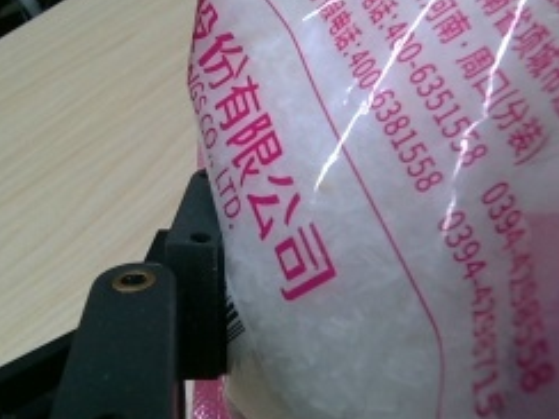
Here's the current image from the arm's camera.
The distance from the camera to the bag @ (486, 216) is 58 millimeters.
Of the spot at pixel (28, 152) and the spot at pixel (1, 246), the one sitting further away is the spot at pixel (28, 152).
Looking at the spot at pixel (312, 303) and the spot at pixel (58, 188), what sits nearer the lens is the spot at pixel (312, 303).
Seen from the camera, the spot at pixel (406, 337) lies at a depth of 61 millimeters.
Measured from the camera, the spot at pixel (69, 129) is 323 millimeters away.
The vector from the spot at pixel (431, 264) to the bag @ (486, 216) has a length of 9 millimeters.
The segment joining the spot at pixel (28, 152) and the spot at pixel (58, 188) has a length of 49 millimeters.
